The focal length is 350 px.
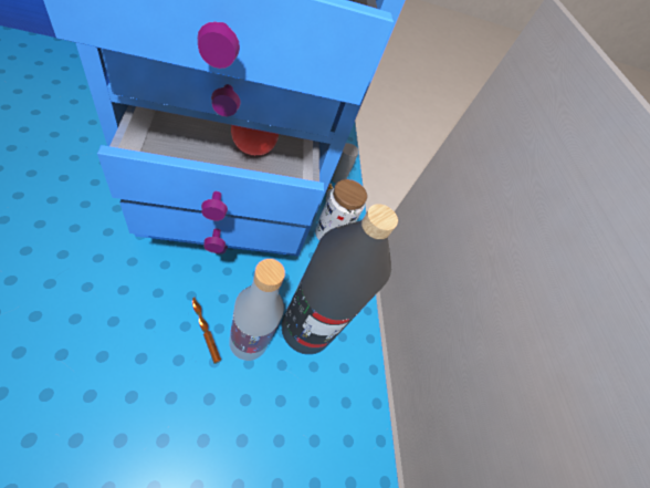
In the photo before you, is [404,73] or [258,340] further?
[404,73]

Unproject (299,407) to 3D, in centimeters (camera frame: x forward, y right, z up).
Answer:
(51.6, -3.8, -23.7)

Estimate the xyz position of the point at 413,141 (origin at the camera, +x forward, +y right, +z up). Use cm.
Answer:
(205.2, 51.6, 59.8)

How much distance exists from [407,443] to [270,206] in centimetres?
100.8

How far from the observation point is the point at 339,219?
0.606m

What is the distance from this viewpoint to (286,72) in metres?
0.270

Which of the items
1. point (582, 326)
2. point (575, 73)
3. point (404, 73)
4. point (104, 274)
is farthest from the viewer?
point (404, 73)

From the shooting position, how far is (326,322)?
0.443 meters

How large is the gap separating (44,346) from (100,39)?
0.422m

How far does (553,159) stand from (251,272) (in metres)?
0.624

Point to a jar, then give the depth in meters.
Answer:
[342,206], 0.583 meters

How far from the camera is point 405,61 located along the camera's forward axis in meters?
2.542

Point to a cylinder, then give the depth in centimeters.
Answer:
[345, 163], 72.6 centimeters

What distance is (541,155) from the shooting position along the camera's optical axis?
734 millimetres

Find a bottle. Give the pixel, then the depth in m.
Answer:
(258,312), 0.400 m

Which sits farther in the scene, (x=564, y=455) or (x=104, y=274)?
(x=564, y=455)

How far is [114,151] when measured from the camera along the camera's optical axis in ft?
1.115

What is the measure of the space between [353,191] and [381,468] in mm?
412

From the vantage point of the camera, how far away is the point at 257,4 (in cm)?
22.9

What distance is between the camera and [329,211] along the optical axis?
60.8 cm
